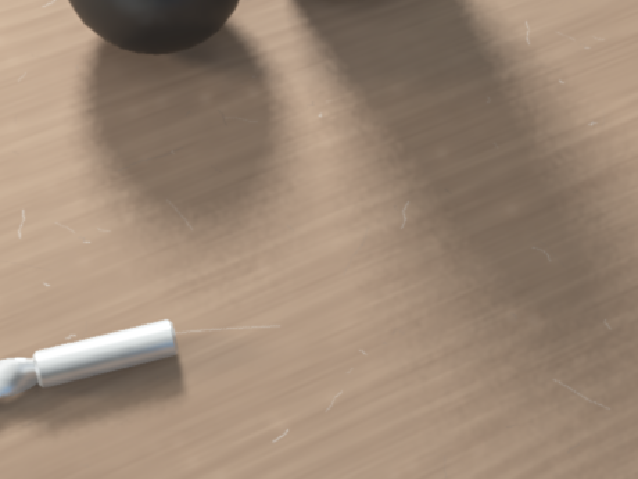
I'm wondering how far the spot at pixel 172,286 is from the spot at pixel 375,414. In m, please. approx 0.082 meters
the depth at the spot at pixel 375,414 in m? Close to 0.468 meters.
Estimate the distance from the camera to the spot at pixel 630,282. In m, please. Looks like 0.496 meters.
How far does the camera sit from the spot at pixel 273,354 in m? The depth is 0.480 meters.
am i right that the spot at pixel 144,338 is further from camera than the spot at pixel 397,57
Yes or no? No
From this vantage point, how far off is the spot at pixel 416,465 in m? The depth is 0.458 meters.
